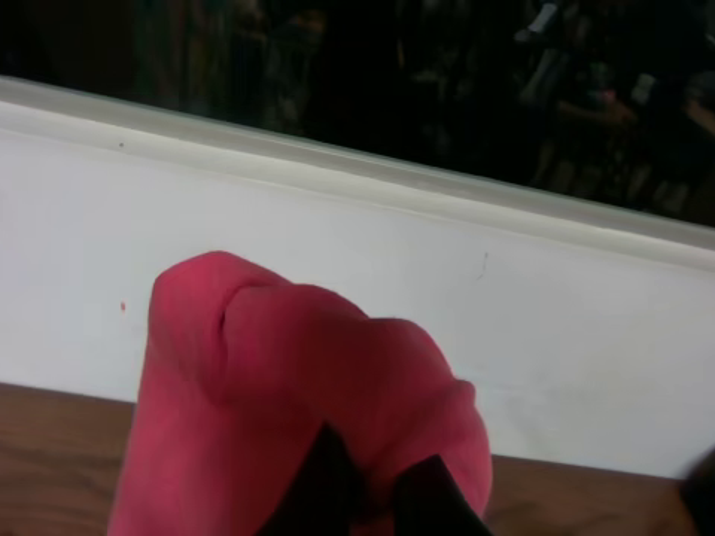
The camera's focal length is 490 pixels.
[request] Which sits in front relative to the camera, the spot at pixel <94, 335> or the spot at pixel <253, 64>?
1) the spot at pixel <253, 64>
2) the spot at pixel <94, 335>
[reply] 1
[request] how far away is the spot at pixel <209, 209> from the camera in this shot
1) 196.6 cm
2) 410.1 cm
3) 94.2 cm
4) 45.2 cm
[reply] 4
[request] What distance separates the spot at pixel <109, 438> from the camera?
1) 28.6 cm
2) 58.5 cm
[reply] 2
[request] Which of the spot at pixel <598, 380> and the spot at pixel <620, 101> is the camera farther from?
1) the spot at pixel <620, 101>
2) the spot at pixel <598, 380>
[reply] 2
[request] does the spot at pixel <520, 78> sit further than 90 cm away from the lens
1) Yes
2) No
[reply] 2
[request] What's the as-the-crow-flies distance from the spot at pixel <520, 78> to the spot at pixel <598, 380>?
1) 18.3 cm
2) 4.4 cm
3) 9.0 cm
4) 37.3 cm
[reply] 4
